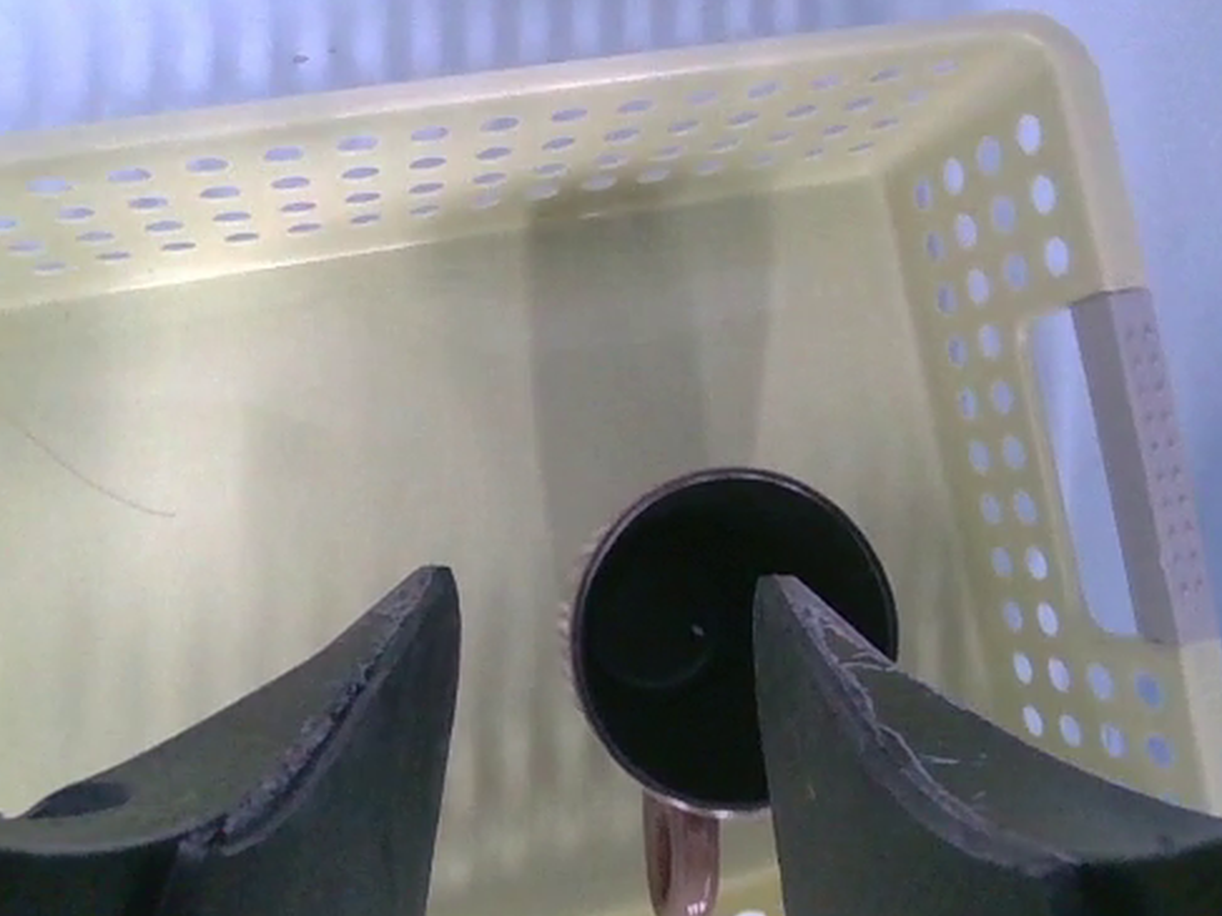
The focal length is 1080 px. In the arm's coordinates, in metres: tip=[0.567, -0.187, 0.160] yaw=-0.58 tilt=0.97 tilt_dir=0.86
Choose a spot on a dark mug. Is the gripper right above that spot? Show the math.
Dark mug: at (766, 518)
Spot straight below the gripper: (506, 585)
Gap right in the image ≈ 0.049 m
Gap up in the image ≈ 0.016 m
Image right, in the arm's axes = (cos(yaw), sin(yaw)) = (cos(-0.58), sin(-0.58)) = (0.836, -0.548)
Image up, in the arm's axes = (-sin(yaw), cos(yaw)) = (0.548, 0.836)
Move = gap right * image right + gap up * image up = 0.049 * (0.836, -0.548) + 0.016 * (0.548, 0.836) = (0.050, -0.013) m
Goal = tip + move = (0.567, -0.187) + (0.050, -0.013) = (0.617, -0.200) m
Distance to move = sqrt(0.050^2 + (-0.013)^2) = 0.052 m
Lined up (within 0.02 m)? 0.052 >= 0.02, so no
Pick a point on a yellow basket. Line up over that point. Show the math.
Yellow basket: at (94, 442)
Spot straight below the gripper: (506, 585)
Gap right in the image ≈ -0.104 m
Gap up in the image ≈ 0.036 m
Image right, in the arm's axes = (cos(yaw), sin(yaw)) = (cos(-0.58), sin(-0.58)) = (0.836, -0.548)
Image up, in the arm's axes = (-sin(yaw), cos(yaw)) = (0.548, 0.836)
Move = gap right * image right + gap up * image up = -0.104 * (0.836, -0.548) + 0.036 * (0.548, 0.836) = (-0.067, 0.087) m
Goal = tip + move = (0.567, -0.187) + (-0.067, 0.087) = (0.500, -0.100) m
Distance to move = sqrt((-0.067)^2 + 0.087^2) = 0.110 m
Lined up to begin with (within 0.02 m)? 0.110 >= 0.02, so no
